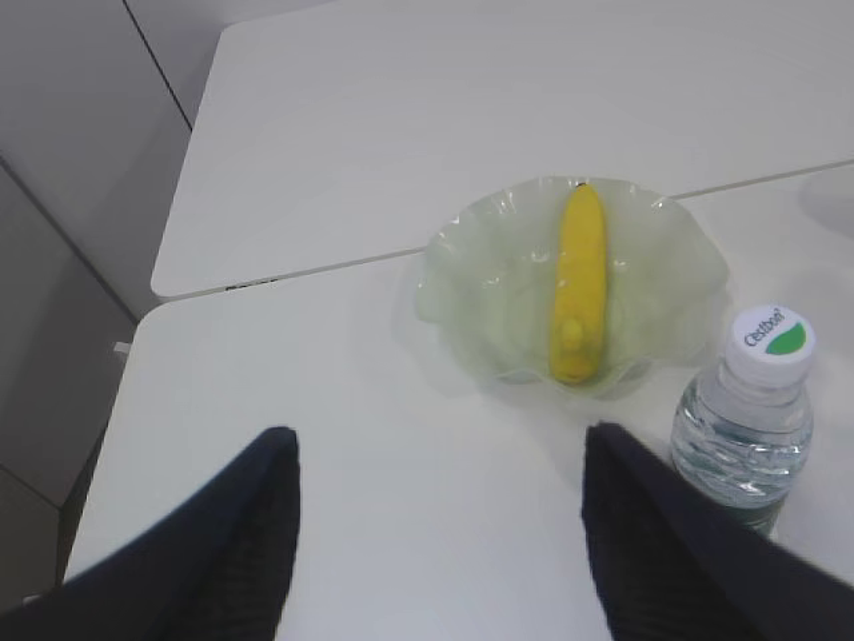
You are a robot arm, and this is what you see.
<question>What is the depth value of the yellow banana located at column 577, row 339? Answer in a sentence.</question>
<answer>The distance between the lens and the yellow banana located at column 577, row 339 is 15.4 in.</answer>
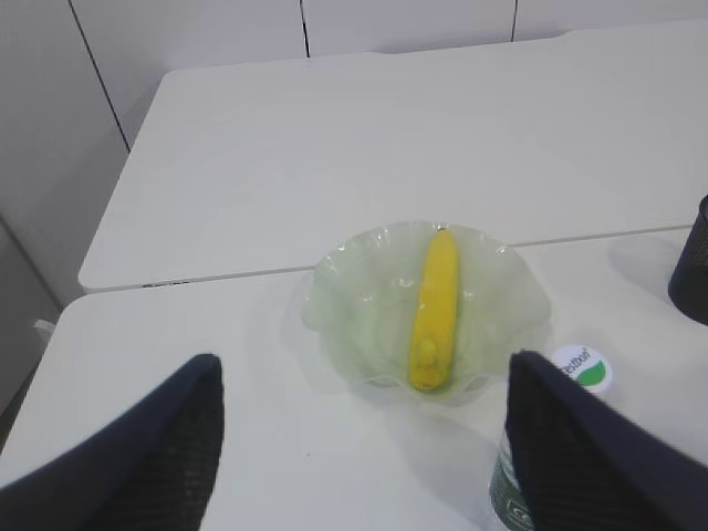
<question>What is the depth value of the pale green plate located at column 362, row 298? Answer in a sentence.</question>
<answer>The distance between the lens and the pale green plate located at column 362, row 298 is 21.8 in.</answer>
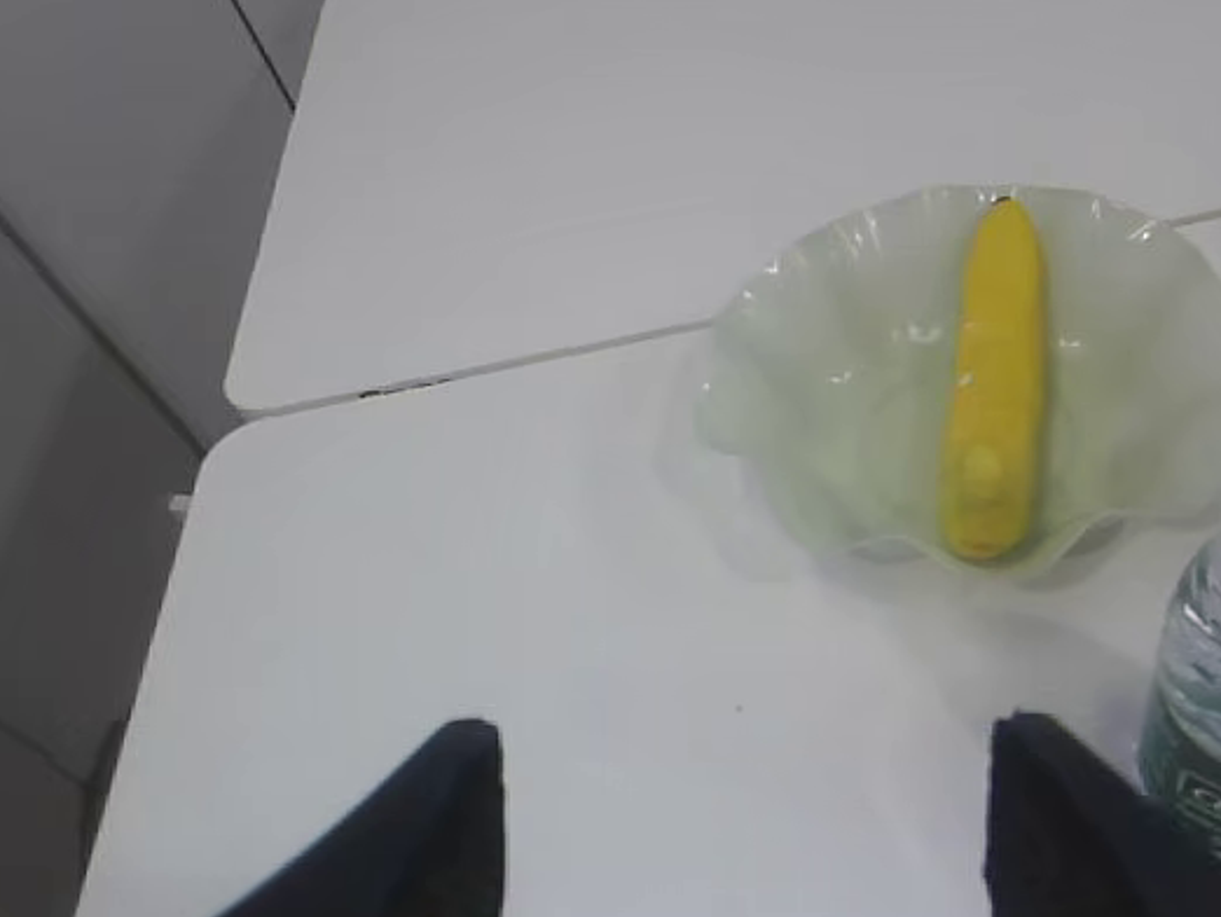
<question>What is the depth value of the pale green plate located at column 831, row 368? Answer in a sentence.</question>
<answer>The distance between the lens and the pale green plate located at column 831, row 368 is 20.6 in.</answer>
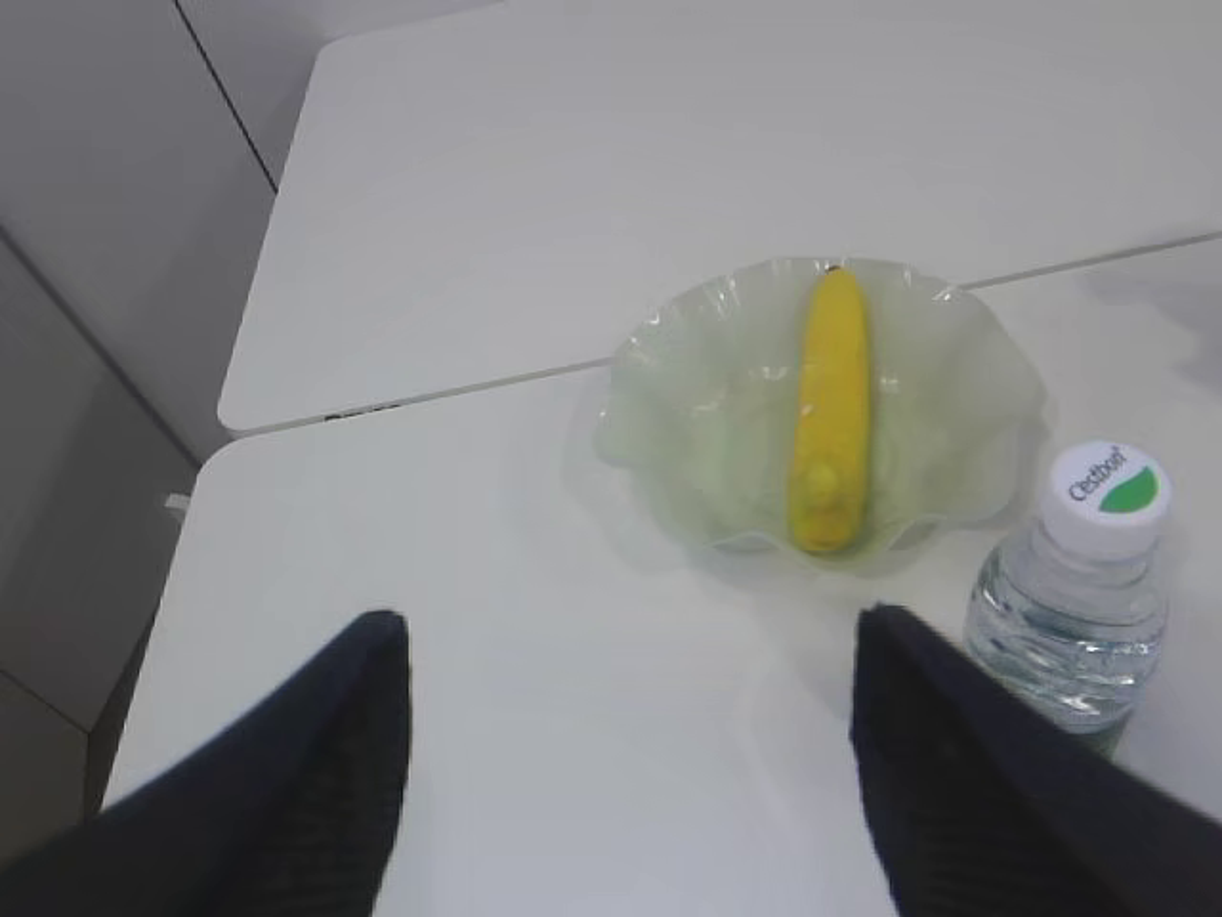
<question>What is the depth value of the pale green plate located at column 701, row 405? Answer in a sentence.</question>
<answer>The distance between the lens and the pale green plate located at column 701, row 405 is 21.2 in.</answer>
